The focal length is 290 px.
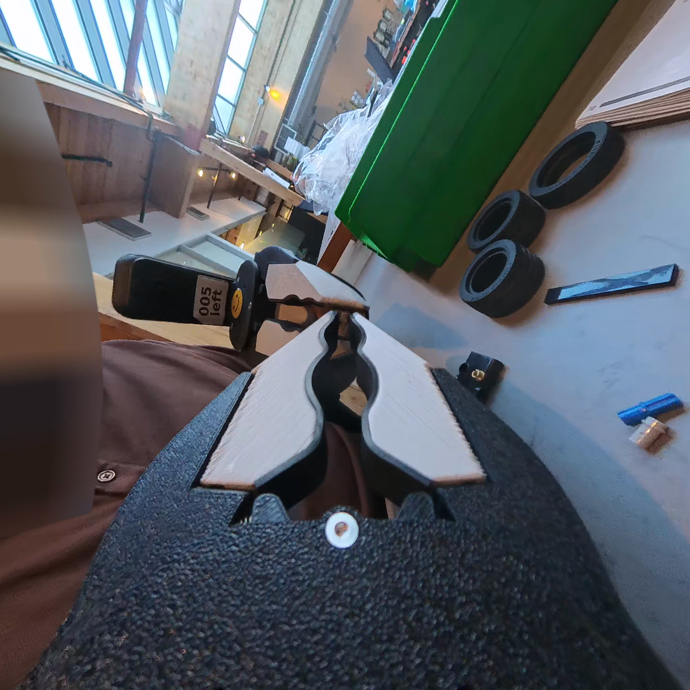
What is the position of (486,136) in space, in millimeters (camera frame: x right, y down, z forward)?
(113, -167, 231)

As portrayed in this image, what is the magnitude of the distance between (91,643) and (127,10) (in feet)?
20.805

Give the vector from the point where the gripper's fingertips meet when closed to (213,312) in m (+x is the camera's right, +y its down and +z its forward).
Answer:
(-0.112, -0.014, 0.095)

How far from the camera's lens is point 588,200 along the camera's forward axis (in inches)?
6.21

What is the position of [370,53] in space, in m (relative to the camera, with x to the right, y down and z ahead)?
(0.208, -2.392, 2.371)

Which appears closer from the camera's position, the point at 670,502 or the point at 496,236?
the point at 670,502

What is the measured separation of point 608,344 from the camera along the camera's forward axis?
11.9cm

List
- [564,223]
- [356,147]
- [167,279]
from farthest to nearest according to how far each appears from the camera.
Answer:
[356,147], [167,279], [564,223]

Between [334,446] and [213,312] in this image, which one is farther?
[334,446]

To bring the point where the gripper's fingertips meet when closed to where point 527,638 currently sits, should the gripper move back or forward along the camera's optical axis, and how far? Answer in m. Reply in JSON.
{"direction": "back", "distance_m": 0.113}

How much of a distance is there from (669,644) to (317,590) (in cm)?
10.2

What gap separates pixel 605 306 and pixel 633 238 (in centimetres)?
3.3

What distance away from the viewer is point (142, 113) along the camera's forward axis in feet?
11.479

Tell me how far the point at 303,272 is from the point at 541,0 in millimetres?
250

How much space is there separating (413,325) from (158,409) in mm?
274

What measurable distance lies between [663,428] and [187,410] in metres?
0.347

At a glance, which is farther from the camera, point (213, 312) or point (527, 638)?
point (213, 312)

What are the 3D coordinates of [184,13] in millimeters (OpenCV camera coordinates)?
(-2077, -4277, 3739)

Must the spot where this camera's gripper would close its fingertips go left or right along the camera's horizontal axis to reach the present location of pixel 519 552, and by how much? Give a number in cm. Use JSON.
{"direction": "right", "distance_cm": 3.2}

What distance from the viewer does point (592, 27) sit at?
0.690ft

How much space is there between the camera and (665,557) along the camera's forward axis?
0.082m

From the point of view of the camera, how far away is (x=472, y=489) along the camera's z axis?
0.063 m

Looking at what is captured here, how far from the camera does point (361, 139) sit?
60.3cm

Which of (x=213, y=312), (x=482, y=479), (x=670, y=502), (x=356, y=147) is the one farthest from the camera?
(x=356, y=147)

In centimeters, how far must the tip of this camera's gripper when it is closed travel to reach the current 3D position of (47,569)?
24.8

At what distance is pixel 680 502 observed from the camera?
0.275 feet

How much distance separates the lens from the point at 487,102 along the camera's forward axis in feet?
0.722
